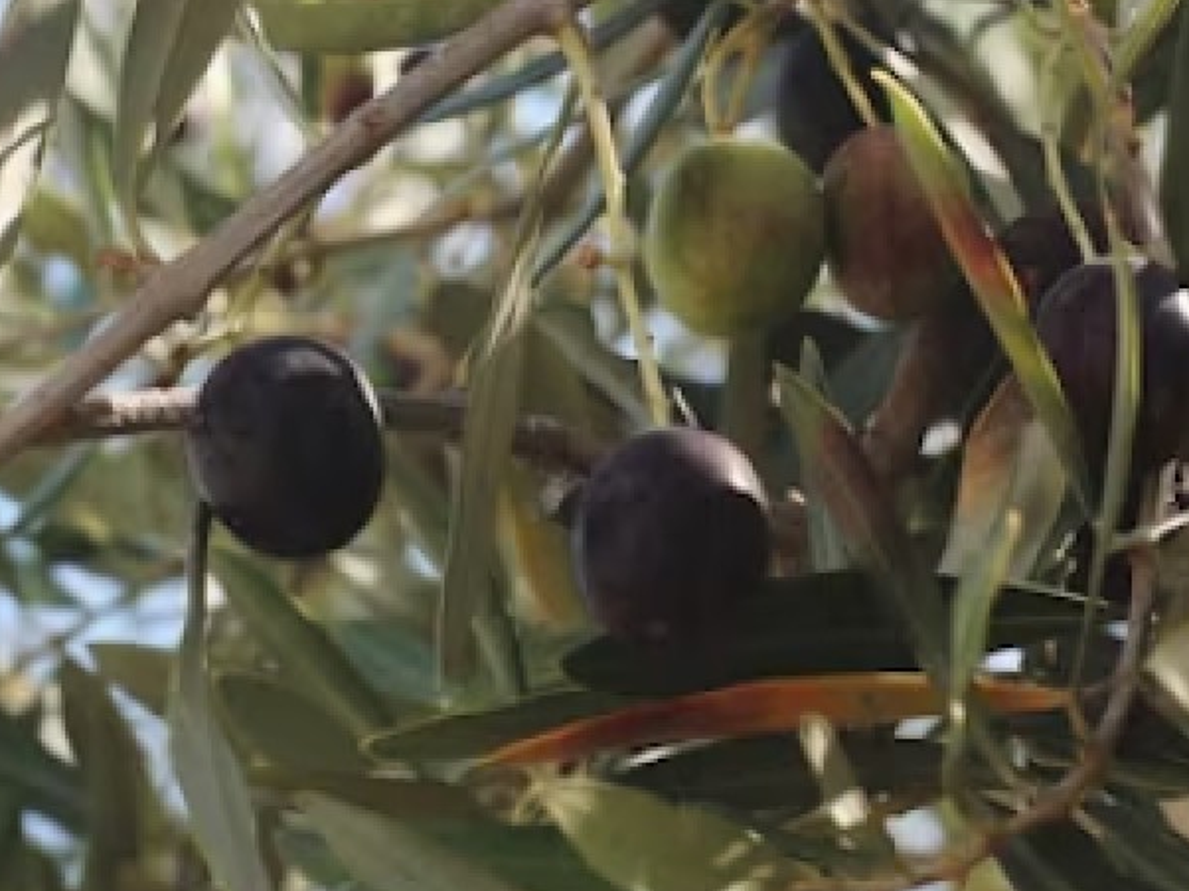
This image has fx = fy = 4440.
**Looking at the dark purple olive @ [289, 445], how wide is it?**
1.9 cm

